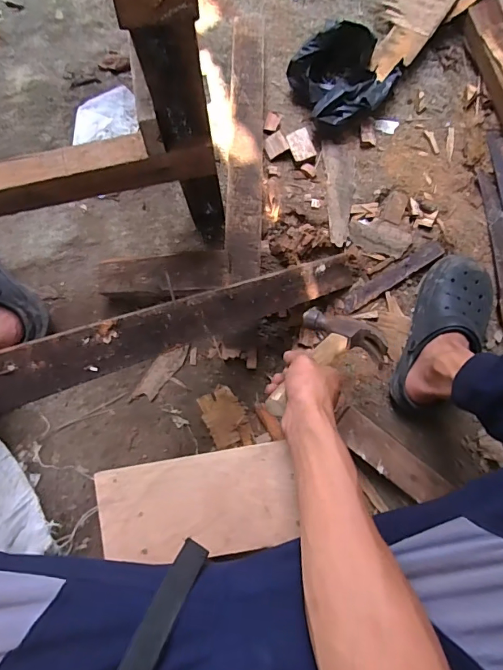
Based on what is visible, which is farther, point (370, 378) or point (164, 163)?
point (370, 378)

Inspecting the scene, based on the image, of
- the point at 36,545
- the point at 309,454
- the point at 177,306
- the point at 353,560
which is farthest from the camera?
the point at 36,545

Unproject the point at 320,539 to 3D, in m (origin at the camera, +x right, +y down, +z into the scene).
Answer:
(0.056, 0.166, 0.362)

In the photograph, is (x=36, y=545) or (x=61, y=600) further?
(x=36, y=545)

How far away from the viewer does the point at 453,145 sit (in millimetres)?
818

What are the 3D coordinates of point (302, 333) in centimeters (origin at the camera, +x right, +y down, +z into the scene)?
(9.0, -0.3, 78.7)

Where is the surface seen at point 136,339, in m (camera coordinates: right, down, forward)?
(-0.133, 0.005, 0.514)

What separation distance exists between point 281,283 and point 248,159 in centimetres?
25.5

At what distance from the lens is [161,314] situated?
1.762 feet

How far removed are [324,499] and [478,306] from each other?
476mm

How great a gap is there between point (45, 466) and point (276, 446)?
1.518 ft

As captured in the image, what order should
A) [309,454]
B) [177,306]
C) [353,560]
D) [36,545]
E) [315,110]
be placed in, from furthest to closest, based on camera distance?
[315,110] > [36,545] > [177,306] > [309,454] > [353,560]

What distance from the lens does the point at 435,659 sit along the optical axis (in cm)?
29.5

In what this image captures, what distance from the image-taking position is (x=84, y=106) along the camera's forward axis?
84.4 centimetres

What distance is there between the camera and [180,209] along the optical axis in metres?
0.817

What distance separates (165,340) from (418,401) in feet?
1.345

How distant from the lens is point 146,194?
830 millimetres

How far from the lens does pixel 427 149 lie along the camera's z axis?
82.1cm

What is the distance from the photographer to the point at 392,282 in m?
0.788

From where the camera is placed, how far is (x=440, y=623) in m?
0.329

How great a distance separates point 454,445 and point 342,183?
49.5 cm

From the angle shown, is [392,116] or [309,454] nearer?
[309,454]

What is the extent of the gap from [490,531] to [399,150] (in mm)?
699
